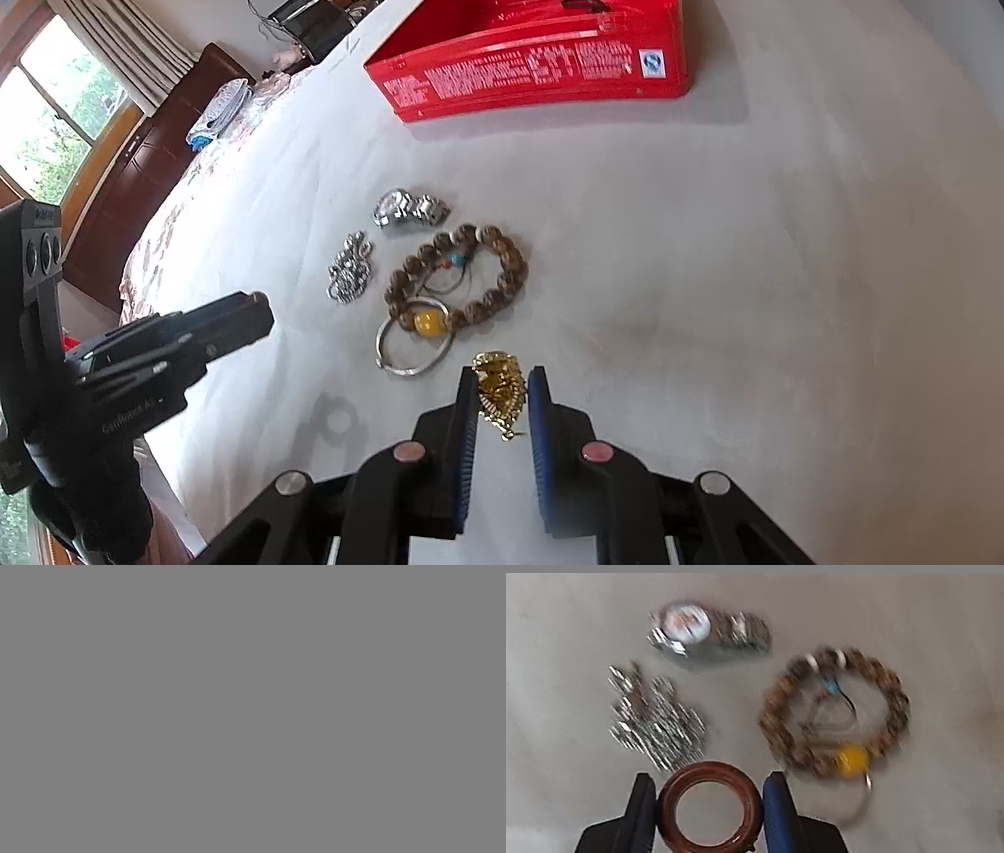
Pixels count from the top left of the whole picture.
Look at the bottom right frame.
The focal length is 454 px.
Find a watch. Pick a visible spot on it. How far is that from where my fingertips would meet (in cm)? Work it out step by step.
Where the fingertips would meet: pixel (707, 785), depth ≈ 13.1 cm
Watch: pixel (706, 629), depth ≈ 22.6 cm
Ahead = object depth − fingertip depth = 22.6 − 13.1 = 9.5 cm
Right of the fingertips ≈ -0.1 cm
Down from the fingertips ≈ -5.3 cm
Distance = √(ahead² + right² + down²) = √(9.5² + (-0.1)² + (-5.3)²) = 10.9 cm
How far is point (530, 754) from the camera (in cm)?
18.7
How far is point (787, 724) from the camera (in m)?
0.212
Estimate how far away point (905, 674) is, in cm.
23.8
